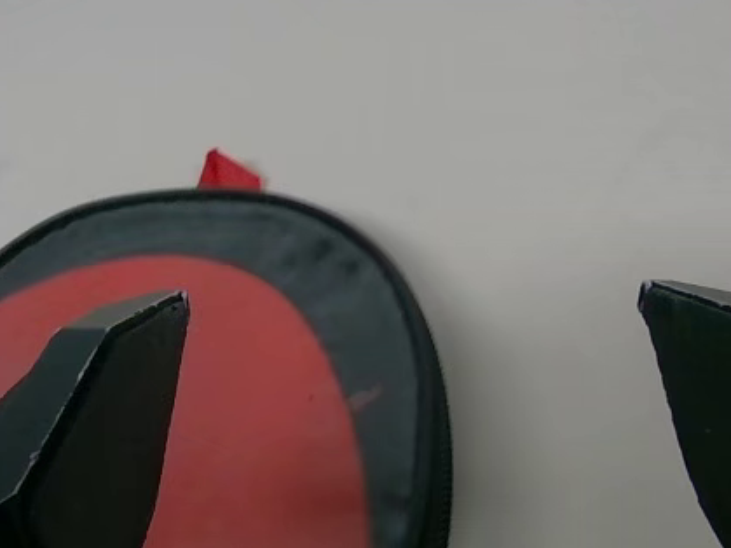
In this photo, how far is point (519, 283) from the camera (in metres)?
0.176

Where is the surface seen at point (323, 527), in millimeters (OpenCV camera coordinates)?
(-8, 48, 132)

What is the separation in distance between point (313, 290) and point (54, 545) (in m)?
0.120

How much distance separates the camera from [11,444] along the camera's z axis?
0.203ft

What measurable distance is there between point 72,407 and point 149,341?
2.0cm

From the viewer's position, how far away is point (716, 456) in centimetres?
8.7

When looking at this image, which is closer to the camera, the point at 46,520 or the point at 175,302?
the point at 46,520

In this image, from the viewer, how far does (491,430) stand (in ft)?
0.495

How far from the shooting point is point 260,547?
0.408 ft

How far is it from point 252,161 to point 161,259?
0.186 feet

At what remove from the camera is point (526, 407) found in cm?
15.2

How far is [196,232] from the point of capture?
0.654ft

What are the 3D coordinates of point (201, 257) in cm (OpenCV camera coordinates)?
(-4.6, -0.5, 19.0)

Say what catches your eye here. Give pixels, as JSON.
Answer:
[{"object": "table tennis paddle", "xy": [255, 393]}]

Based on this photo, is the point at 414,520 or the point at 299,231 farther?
the point at 299,231

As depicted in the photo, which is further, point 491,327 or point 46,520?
point 491,327

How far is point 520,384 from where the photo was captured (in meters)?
0.156
